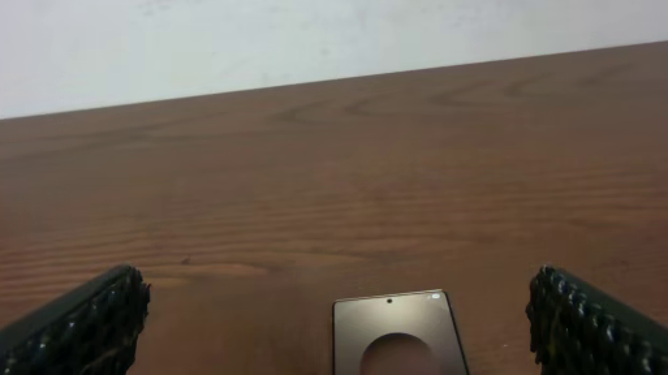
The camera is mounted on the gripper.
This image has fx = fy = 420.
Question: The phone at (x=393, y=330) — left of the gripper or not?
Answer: no

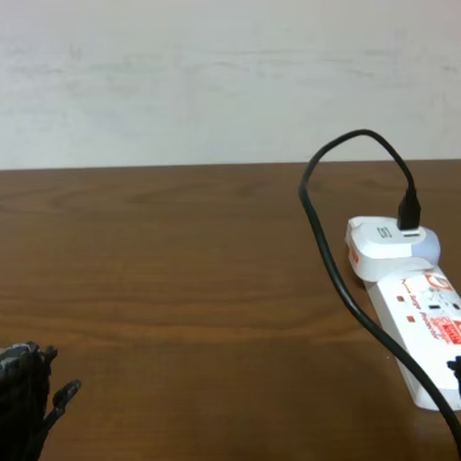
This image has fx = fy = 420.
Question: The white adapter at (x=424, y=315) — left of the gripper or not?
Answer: no

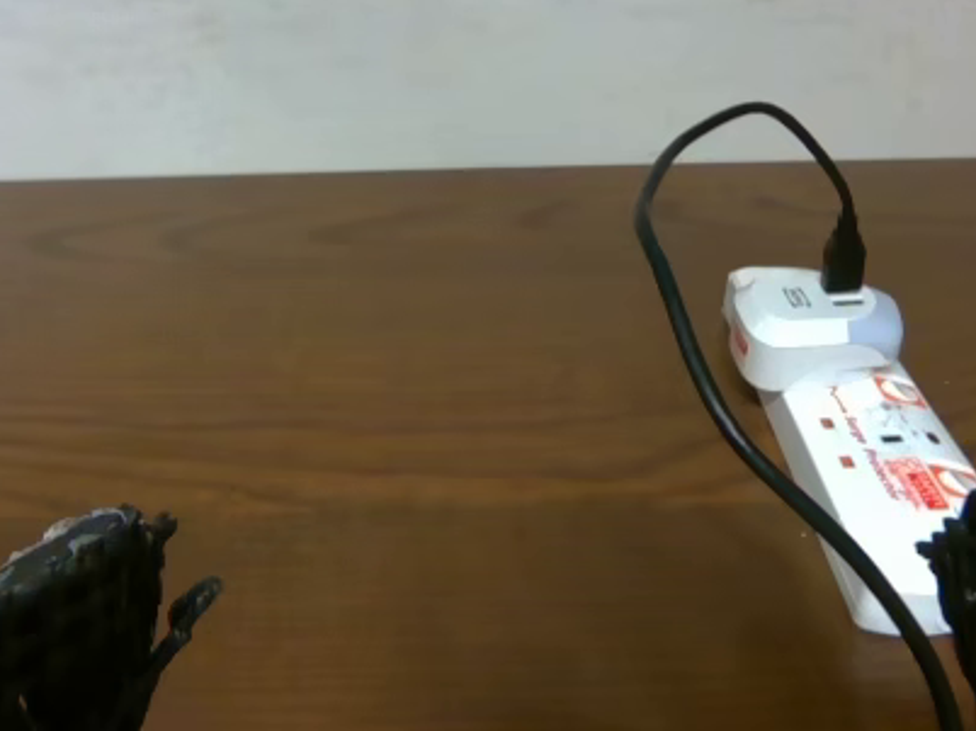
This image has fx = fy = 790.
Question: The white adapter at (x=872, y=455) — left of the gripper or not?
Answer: no

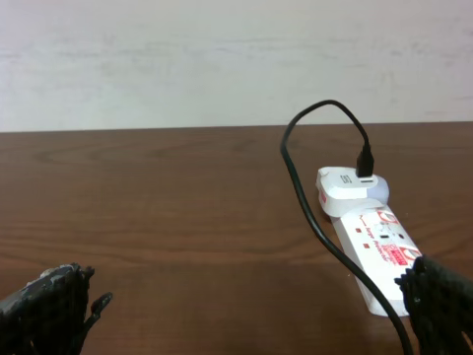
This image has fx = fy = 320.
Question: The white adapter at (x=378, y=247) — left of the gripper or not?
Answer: no

